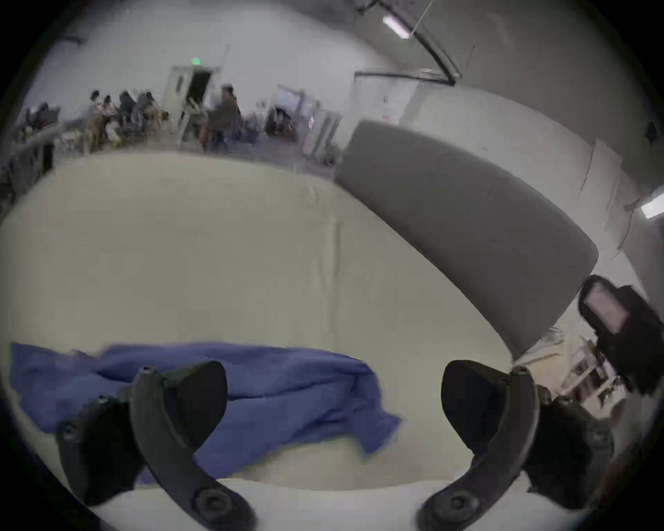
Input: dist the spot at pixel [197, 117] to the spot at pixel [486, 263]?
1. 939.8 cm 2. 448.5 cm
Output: 2. 448.5 cm
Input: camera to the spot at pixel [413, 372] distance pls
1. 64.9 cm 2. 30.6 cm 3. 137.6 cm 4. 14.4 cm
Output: 2. 30.6 cm
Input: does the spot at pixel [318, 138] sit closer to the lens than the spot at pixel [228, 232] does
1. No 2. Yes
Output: 1. No
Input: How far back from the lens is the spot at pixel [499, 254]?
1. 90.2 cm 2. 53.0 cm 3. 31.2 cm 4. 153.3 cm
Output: 2. 53.0 cm
